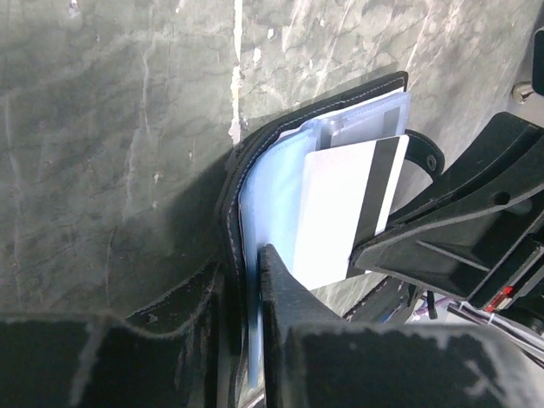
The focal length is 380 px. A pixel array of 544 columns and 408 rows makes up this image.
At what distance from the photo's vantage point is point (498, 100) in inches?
16.28

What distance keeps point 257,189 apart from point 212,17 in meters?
0.058

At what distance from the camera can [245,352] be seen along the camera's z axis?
0.484 feet

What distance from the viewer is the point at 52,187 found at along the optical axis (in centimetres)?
9.0

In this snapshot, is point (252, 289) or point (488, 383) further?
point (252, 289)

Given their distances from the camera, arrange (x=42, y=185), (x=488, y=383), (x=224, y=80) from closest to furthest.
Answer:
1. (x=488, y=383)
2. (x=42, y=185)
3. (x=224, y=80)

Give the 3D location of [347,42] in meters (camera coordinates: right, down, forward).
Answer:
(0.032, -0.069, 0.160)

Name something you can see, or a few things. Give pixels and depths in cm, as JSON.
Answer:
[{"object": "pale card", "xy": [340, 213], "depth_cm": 18.0}]

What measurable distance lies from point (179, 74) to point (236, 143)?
34 millimetres

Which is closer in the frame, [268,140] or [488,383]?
[488,383]

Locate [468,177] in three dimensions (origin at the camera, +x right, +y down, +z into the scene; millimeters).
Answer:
(109, -15, 208)

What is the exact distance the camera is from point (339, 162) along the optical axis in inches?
6.42

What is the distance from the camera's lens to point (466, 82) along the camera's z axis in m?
0.304

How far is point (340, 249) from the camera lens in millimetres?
193

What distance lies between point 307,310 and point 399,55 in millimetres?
167

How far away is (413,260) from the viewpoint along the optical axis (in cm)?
21.0

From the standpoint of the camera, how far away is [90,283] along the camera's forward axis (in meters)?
0.109

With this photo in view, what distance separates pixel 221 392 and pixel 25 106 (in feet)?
0.275
